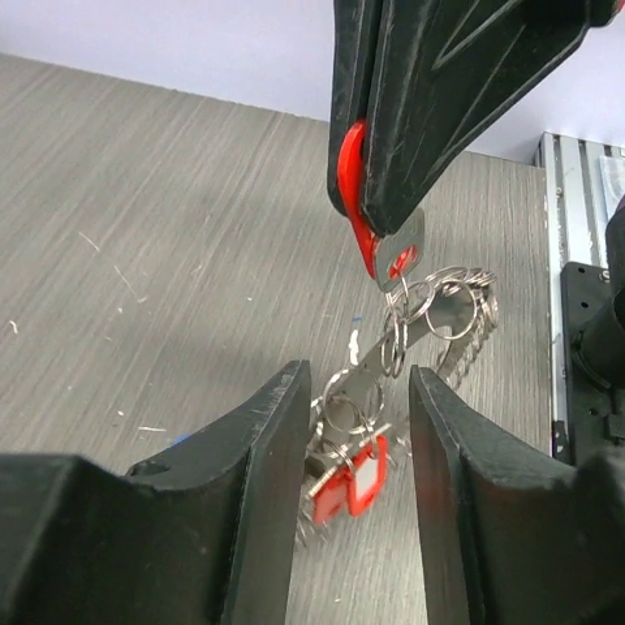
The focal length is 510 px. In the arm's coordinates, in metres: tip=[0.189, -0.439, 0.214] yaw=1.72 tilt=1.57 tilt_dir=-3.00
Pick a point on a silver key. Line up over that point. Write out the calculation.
Silver key: pixel (397, 254)
Where the gripper would land: (334, 553)
Error right in the picture ≈ 0.009 m
Error up in the picture ≈ 0.022 m
Picture right, in the arm's axes = (cos(yaw), sin(yaw)) = (cos(1.72), sin(1.72)) = (-0.149, 0.989)
Picture up, in the arm's axes = (-sin(yaw), cos(yaw)) = (-0.989, -0.149)
Move = error right × picture right + error up × picture up = 0.009 × (-0.149, 0.989) + 0.022 × (-0.989, -0.149) = (-0.023, 0.006) m
Target = tip + move = (0.189, -0.439) + (-0.023, 0.006) = (0.166, -0.433) m
Length of the move = √((-0.023)² + 0.006²) = 0.024 m
Already lined up (within 0.02 m)? 0.024 ≥ 0.02, so no
